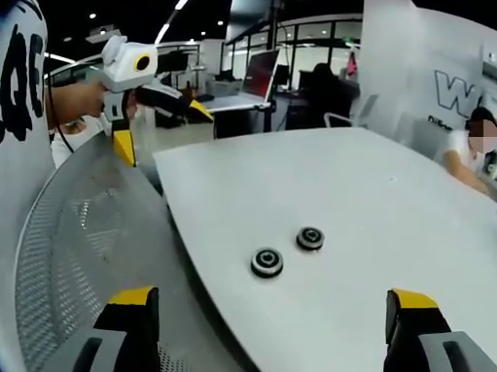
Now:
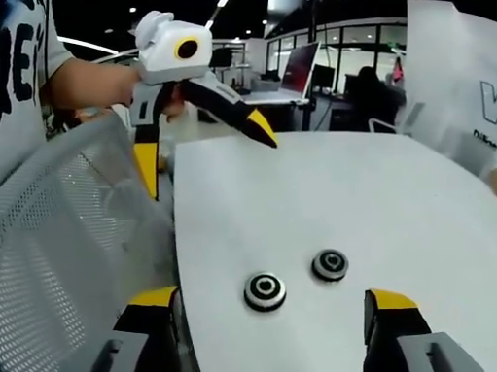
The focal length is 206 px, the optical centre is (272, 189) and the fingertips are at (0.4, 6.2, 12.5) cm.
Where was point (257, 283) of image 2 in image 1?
[261, 256]
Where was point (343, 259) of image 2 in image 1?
[320, 233]
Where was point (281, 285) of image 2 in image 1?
[279, 256]
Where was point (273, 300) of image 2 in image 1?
[274, 268]
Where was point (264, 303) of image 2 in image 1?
[268, 271]
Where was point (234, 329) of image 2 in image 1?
[250, 294]
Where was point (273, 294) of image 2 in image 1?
[274, 264]
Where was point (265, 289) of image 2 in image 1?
[267, 260]
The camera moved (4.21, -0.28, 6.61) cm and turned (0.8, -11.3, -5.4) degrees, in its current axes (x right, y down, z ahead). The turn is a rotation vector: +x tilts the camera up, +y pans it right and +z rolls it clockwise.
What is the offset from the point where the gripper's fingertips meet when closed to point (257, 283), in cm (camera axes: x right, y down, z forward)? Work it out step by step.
Same point in image 1: (261, 256)
Lens distortion: small
Without the rotation = (261, 256) rotated by (-0.8, 11.3, 5.4) degrees = (295, 260)
Shift in x = 295 - 257 = 38 px
Pixels from centre = 295 - 272 = 23 px
Depth = (focal length * move right - pixels from centre * move ahead) / shift = (206 * 4.21 - 23 * 6.61) / 38 = (867.26 - 152.03) / 38 = 715.23 / 38 = 18.8 cm
Right of the camera ~ -1.5 cm
Down from the camera ~ 9.2 cm
Offset = (right, down, depth) - fingertips = (-1.5, 9.2, 18.8) - (0.4, 6.2, 12.5) = (-1.9, 3.0, 6.3) cm
Between the fingers? no
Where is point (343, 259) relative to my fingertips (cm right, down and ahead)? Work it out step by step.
Same point in image 1: (320, 233)
Lens distortion: too large to triangulate
Depth by eye ~ 22.6 cm
Right of the camera ~ 8.5 cm
Down from the camera ~ 8.3 cm
Offset = (right, down, depth) - fingertips = (8.5, 8.3, 22.6) - (0.4, 6.2, 12.5) = (8.1, 2.1, 10.1) cm
Between the fingers? no
